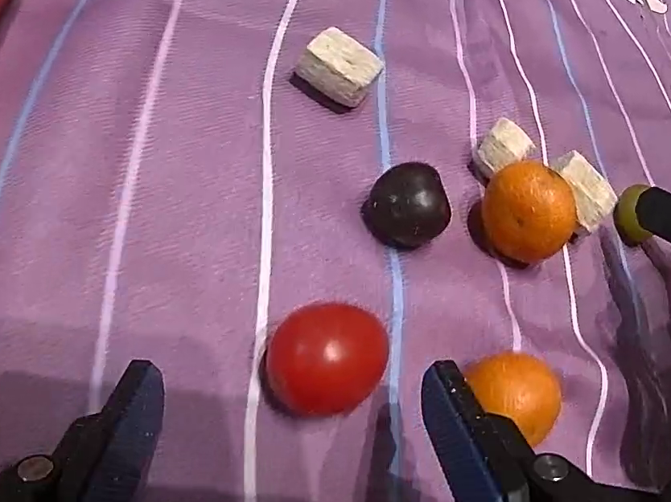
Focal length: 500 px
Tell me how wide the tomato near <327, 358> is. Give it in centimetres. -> Probably around 3.2 cm.
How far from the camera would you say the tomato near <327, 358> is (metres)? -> The tomato near <327, 358> sits about 0.117 m away.
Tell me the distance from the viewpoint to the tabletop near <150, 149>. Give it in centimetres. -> The depth is 15.5 cm.
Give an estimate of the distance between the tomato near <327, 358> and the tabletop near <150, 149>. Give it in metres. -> About 0.088 m, straight-line.
